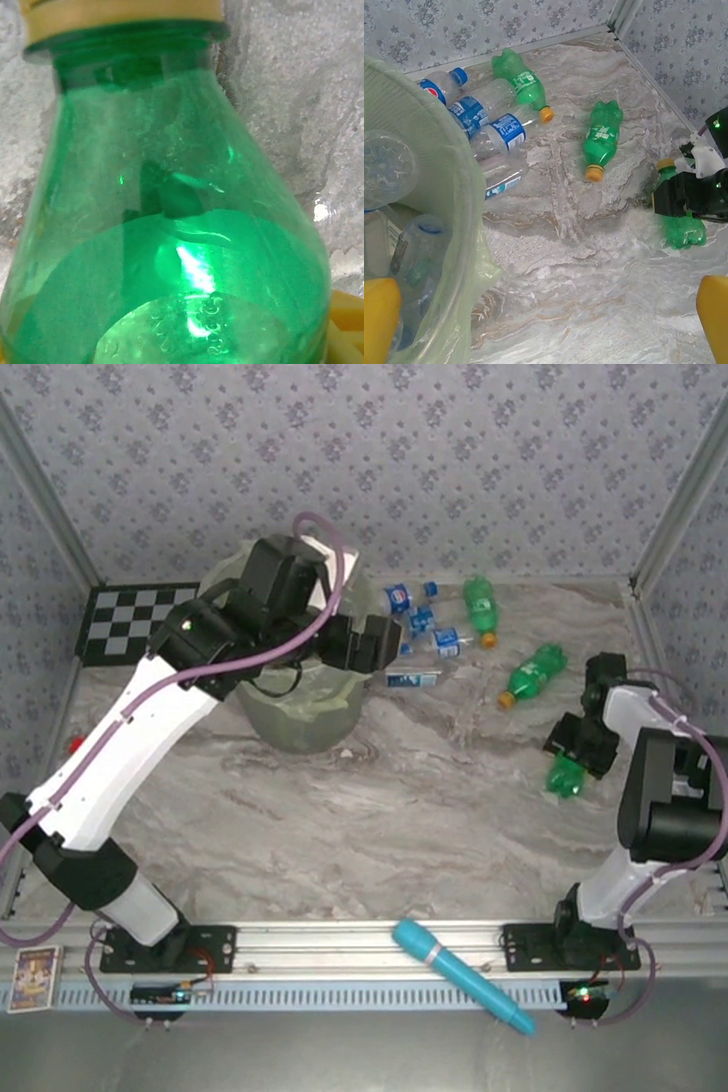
jaw alignment to the bin at (426, 129) ... 8.9 cm left; 1.2 cm up.
forward gap from the fingertips along the approach axis to the bin at (426, 129) ... 14.6 cm.
